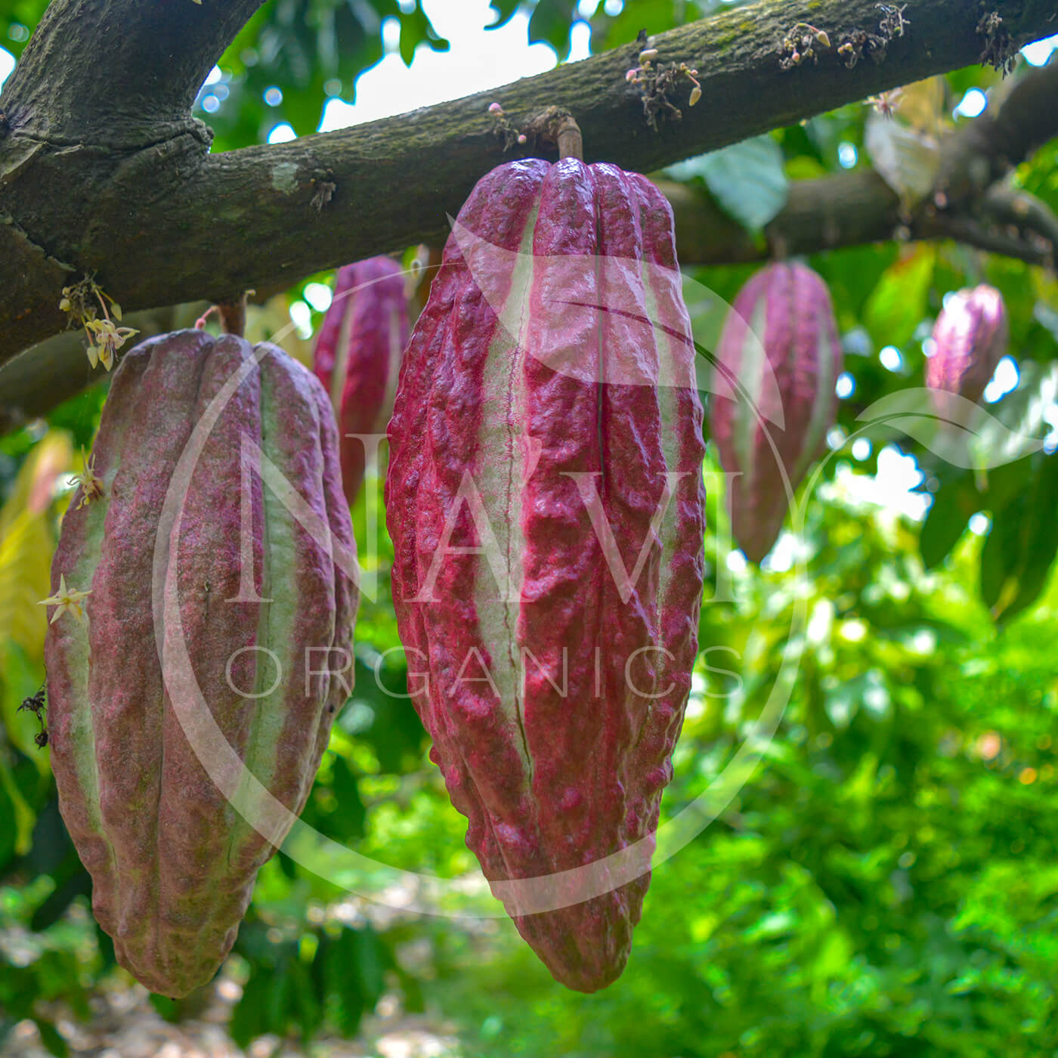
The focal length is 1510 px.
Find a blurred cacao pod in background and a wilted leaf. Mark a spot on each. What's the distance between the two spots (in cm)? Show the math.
Blurred cacao pod in background: pixel (772, 396), depth ≈ 74.5 cm
Wilted leaf: pixel (902, 158), depth ≈ 82.7 cm
Gap across the image ≈ 16.1 cm
Depth gap = 82.7 - 74.5 = 8.2 cm
Straight-line distance = √(gap across the image² + depth gap²) = √(16.1² + 8.2²) = 18.1 cm
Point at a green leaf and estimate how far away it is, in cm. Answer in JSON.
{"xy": [742, 179], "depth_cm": 80.3}
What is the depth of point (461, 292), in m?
0.462
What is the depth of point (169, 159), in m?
0.490
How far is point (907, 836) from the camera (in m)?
1.076
